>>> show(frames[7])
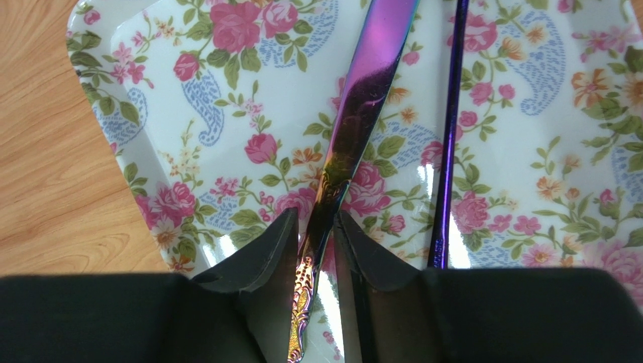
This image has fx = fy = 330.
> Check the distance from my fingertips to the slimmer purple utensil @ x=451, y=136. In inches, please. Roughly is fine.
3 inches, roughly.
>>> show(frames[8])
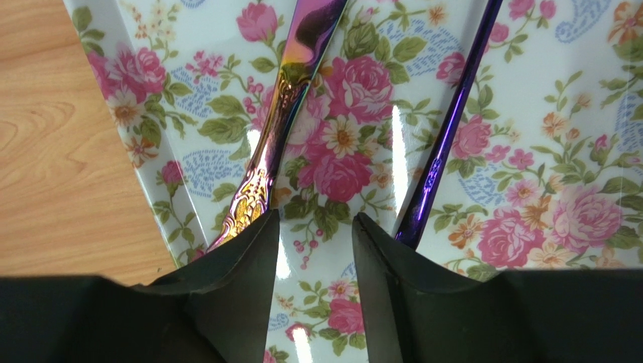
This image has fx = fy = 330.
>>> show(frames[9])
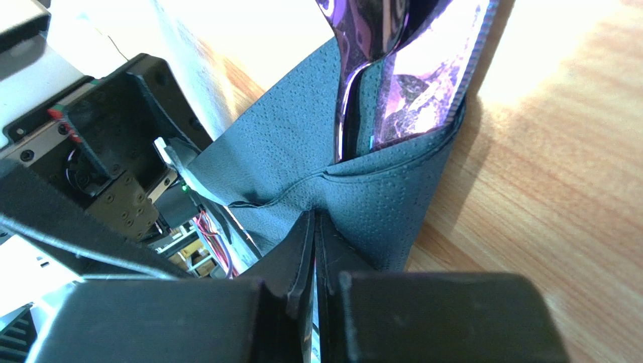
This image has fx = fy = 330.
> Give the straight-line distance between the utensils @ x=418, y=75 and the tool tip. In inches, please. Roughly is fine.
Estimated at 4 inches.
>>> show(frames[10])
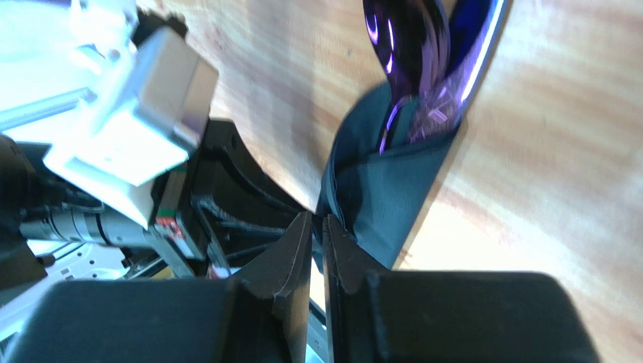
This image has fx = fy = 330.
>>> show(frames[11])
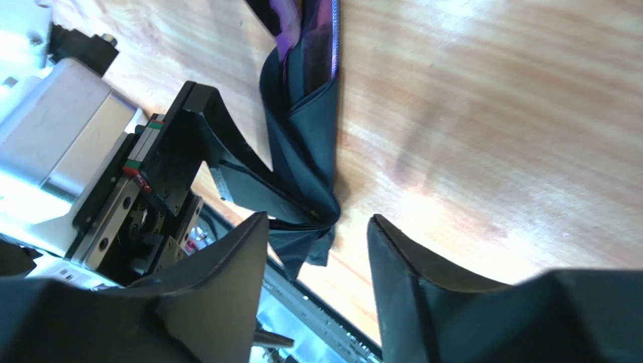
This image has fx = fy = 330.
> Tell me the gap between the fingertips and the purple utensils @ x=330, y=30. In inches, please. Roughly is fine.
The purple utensils @ x=330, y=30 is 3 inches away.
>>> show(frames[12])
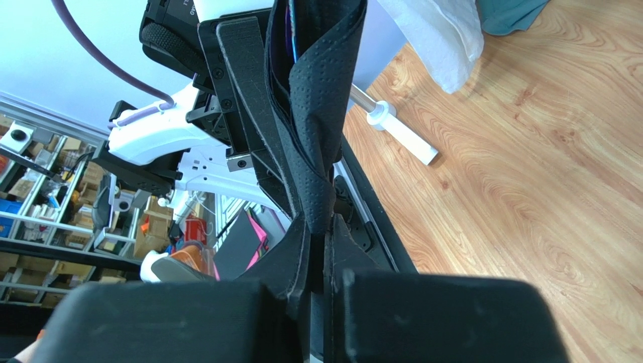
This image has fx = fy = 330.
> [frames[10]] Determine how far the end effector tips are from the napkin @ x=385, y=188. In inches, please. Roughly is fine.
The fingertips are 2 inches from the napkin @ x=385, y=188.
